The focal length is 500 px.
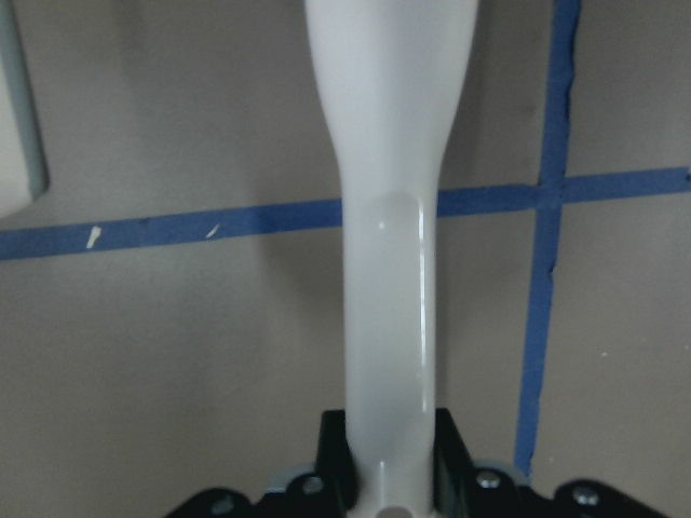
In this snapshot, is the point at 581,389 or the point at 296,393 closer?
the point at 296,393

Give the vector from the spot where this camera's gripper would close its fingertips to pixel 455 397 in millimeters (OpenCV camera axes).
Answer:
(33, -1, 48)

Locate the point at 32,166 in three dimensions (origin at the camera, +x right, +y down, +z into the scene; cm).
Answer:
(-9.6, -2.9, 15.2)

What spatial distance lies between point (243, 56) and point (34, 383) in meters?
0.136

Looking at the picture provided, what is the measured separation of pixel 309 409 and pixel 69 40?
149mm

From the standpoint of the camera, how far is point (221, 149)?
15.8 centimetres

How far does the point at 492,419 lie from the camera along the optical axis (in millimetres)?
215

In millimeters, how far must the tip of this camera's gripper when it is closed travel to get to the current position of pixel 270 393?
54

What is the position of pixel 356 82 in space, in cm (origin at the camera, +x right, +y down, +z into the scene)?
(0.2, -4.2, 11.8)

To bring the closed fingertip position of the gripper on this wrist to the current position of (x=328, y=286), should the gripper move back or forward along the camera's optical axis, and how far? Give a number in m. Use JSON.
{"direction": "forward", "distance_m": 0.020}

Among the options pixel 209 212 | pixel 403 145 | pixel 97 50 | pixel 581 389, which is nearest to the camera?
pixel 403 145

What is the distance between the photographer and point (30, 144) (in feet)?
0.491

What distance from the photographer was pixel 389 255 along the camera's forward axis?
0.413 ft

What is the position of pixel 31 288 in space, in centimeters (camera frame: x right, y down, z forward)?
(-10.5, 0.9, 16.6)

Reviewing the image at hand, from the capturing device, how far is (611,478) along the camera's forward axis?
0.788 feet

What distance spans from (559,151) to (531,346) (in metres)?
0.079

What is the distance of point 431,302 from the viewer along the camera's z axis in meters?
0.131

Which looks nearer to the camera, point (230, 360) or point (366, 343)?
point (366, 343)

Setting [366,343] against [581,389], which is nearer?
[366,343]

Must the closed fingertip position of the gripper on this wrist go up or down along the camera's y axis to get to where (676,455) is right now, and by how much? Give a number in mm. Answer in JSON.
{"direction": "down", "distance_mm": 37}

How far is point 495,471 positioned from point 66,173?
0.484 ft

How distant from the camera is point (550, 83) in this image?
16.5cm

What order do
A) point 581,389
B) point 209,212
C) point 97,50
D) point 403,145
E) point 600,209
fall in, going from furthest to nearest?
point 581,389 > point 600,209 > point 209,212 > point 97,50 > point 403,145

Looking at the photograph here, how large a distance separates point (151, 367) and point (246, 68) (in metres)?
0.110

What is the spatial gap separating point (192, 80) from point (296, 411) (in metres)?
0.127

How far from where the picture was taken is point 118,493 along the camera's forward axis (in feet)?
0.663

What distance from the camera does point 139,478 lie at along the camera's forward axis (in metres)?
0.201
